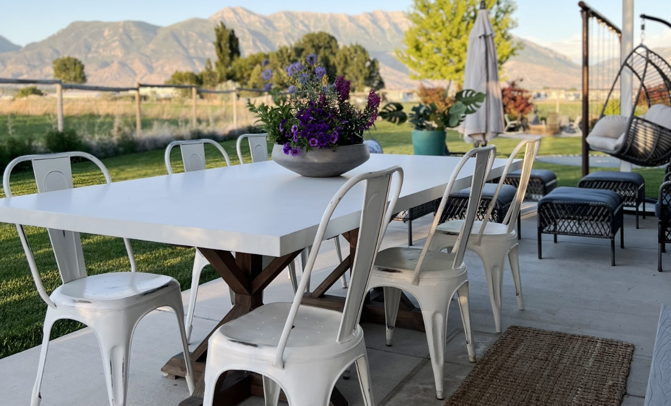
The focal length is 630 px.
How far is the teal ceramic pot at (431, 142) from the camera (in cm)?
587.1
